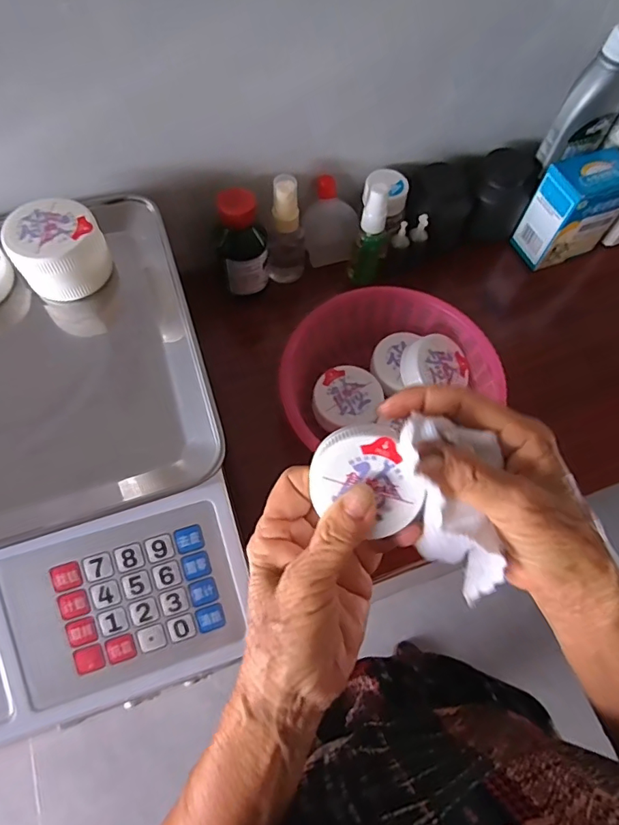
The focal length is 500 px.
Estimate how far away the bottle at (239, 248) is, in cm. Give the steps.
Edge pixels: (239, 188), (246, 296)
Physical span ≈ 9.2 cm
Span in pixels = sqrt((246 - 239)^2 + (296 - 188)^2) = 108 px
Depth = focal length * physical span / span in pixels = 500 * 9.2 / 108 = 42.6 cm
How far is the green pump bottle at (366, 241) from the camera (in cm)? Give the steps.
Edge pixels: (384, 183), (359, 287)
Physical span ≈ 9.5 cm
Span in pixels = sqrt((384 - 359)^2 + (287 - 183)^2) = 107 px
Depth = focal length * physical span / span in pixels = 500 * 9.5 / 107 = 44.4 cm
